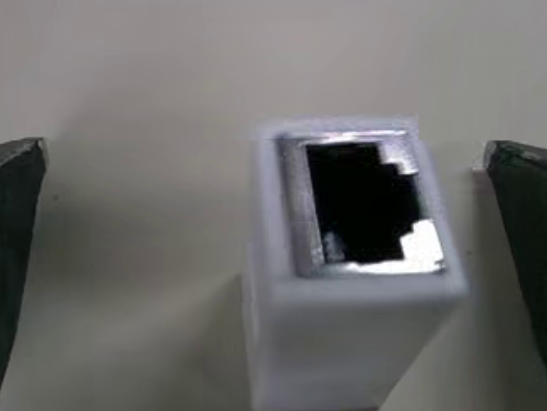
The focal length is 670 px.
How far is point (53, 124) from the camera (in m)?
0.108
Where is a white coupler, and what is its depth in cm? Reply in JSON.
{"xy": [353, 274], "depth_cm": 6.9}
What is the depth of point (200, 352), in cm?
8.8
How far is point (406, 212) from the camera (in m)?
0.072
